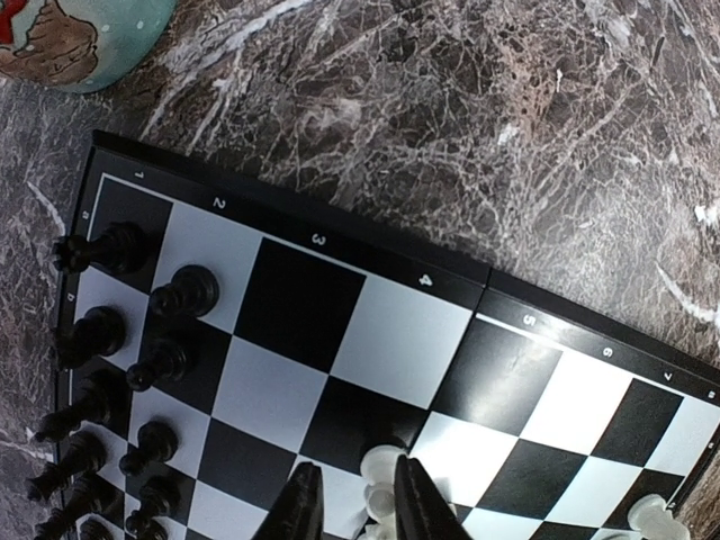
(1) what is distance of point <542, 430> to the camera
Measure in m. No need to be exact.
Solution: 0.11 meters
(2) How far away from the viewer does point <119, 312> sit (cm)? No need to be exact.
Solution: 12 centimeters
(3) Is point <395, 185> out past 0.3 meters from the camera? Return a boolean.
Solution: false
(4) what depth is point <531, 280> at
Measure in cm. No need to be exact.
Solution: 12 centimeters
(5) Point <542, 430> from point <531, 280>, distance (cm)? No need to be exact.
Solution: 5 centimeters
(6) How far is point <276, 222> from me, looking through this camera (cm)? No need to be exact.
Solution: 11 centimeters
